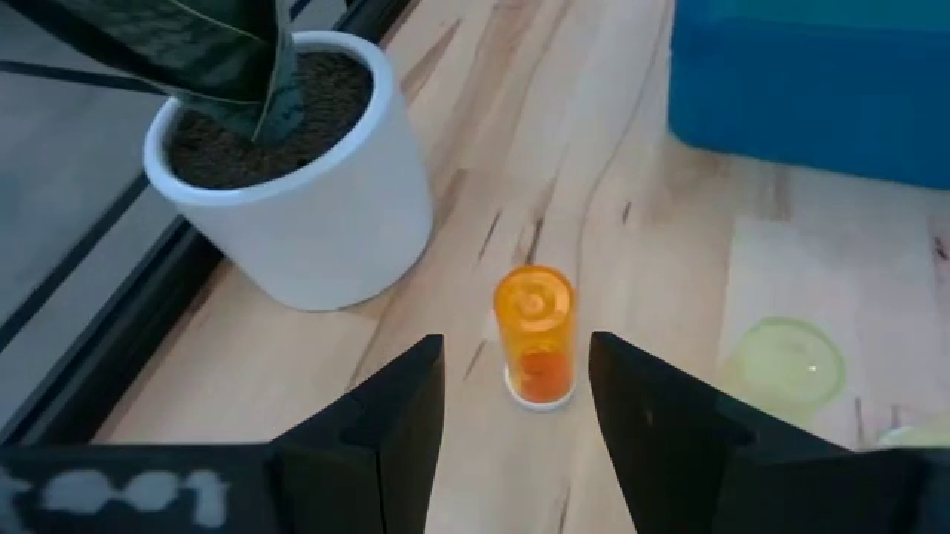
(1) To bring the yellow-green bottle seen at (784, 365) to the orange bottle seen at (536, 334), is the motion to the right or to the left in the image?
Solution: left
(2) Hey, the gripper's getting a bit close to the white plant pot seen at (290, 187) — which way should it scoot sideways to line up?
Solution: left
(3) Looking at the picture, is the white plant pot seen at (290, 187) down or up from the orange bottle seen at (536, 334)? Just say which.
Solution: up
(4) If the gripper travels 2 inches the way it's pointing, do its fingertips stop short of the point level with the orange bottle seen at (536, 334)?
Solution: nope
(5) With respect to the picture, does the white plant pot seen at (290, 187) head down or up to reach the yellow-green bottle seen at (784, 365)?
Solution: down
